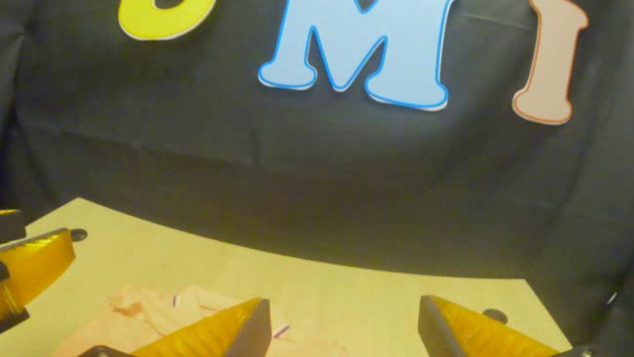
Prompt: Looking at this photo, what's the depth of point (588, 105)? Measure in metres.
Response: 0.428 m

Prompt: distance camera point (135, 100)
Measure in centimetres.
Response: 59.7 cm

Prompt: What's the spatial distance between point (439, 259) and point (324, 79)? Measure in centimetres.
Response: 45.9 cm

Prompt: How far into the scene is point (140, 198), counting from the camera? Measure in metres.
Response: 0.659 m

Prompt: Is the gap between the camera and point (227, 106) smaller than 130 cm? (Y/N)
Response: Y

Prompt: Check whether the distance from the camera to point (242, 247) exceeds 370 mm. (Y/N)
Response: Y

